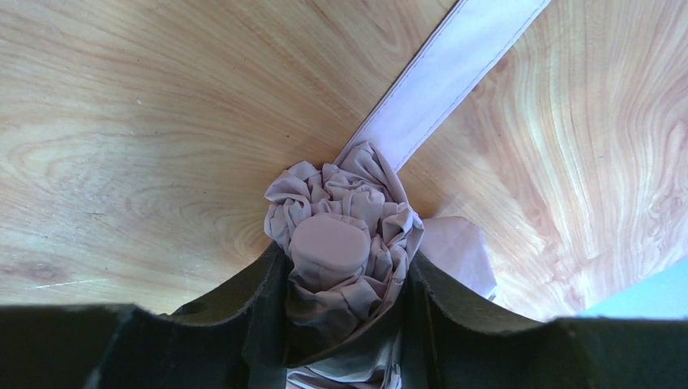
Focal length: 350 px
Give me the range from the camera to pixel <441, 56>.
I'd say 11cm.

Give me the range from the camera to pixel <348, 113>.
I'd say 12cm.

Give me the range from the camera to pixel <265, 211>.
I'd say 14cm.

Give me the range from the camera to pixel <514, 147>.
I'd say 16cm.

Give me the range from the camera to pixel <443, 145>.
I'd say 14cm.

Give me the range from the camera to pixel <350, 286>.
I'd say 11cm.

